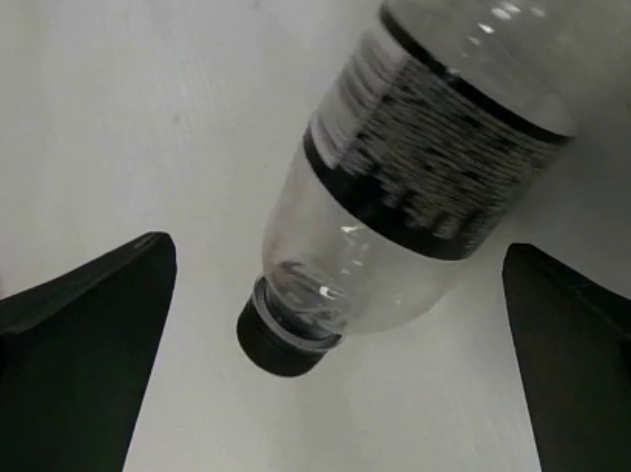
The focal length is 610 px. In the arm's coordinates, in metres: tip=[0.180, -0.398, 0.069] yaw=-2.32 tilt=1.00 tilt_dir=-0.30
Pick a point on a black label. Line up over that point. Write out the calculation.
Black label: at (417, 153)
Where the gripper would land: (339, 256)
Offset right in the image ~ 0.025 m
Offset up in the image ~ 0.025 m
Image right, in the arm's axes = (cos(yaw), sin(yaw)) = (cos(-2.32), sin(-2.32)) = (-0.681, -0.732)
Image up, in the arm's axes = (-sin(yaw), cos(yaw)) = (0.732, -0.681)
Move = offset right * image right + offset up * image up = 0.025 * (-0.681, -0.732) + 0.025 * (0.732, -0.681) = (0.001, -0.035) m
Goal = tip + move = (0.180, -0.398) + (0.001, -0.035) = (0.181, -0.433) m
Length of the move = sqrt(0.001**2 + (-0.035)**2) = 0.035 m
Lined up already (within 0.02 m)? 0.035 >= 0.02, so no
